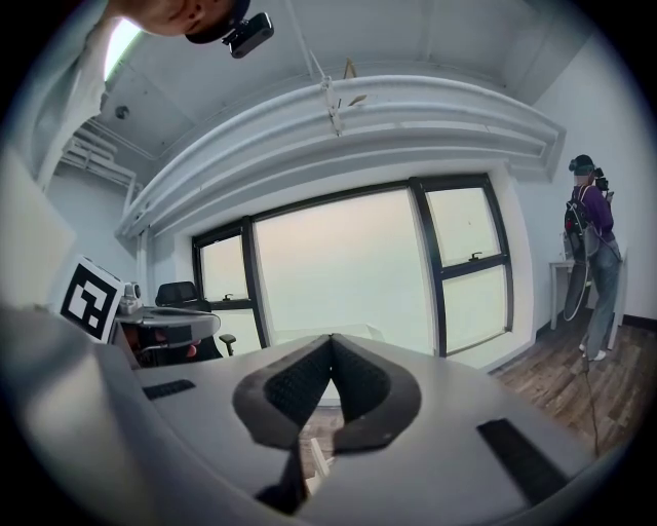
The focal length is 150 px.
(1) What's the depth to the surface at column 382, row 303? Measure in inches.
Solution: Around 51.7 inches
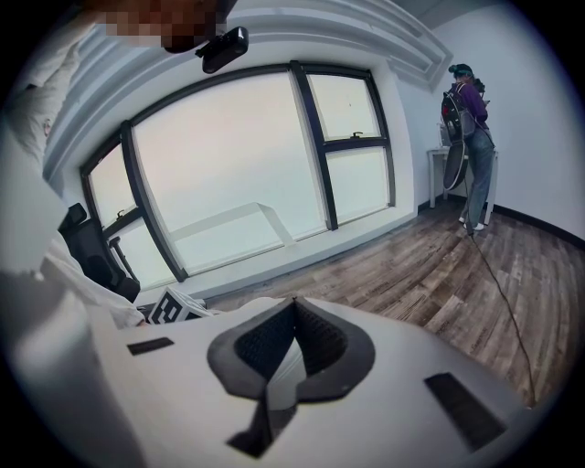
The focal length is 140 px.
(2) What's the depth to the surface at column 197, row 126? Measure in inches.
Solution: Around 34.3 inches
